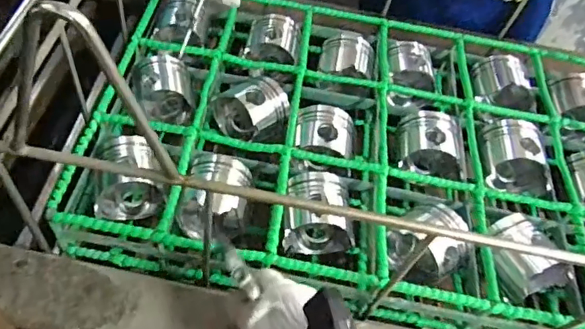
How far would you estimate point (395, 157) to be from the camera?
0.738m

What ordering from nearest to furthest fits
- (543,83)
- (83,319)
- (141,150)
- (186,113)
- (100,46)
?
(100,46)
(83,319)
(141,150)
(186,113)
(543,83)

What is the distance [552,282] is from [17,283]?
0.678 metres

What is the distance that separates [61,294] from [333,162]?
37.3cm

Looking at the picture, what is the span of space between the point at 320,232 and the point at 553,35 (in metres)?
1.234

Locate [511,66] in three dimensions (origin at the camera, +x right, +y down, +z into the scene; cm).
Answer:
(37.0, -17.1, 86.5)

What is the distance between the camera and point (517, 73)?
0.851m

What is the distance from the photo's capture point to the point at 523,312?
0.608 metres

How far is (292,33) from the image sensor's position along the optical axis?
82.5cm

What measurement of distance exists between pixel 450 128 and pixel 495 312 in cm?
27.3

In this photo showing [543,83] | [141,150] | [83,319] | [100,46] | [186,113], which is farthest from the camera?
[543,83]

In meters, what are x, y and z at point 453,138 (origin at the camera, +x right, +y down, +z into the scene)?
(0.233, -0.042, 0.745)

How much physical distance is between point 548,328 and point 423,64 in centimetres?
41.4

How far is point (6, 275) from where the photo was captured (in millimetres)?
577

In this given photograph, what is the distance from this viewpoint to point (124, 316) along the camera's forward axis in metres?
0.580

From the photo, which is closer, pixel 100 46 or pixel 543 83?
pixel 100 46

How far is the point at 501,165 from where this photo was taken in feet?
2.612

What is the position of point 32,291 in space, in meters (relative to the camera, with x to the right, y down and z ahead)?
(-0.310, 0.149, 0.577)

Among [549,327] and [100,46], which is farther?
[549,327]

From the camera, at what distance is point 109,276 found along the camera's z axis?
58.7 centimetres

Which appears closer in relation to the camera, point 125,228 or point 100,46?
point 100,46

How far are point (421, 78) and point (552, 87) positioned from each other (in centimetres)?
25.5

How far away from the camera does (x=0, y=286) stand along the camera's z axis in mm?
571
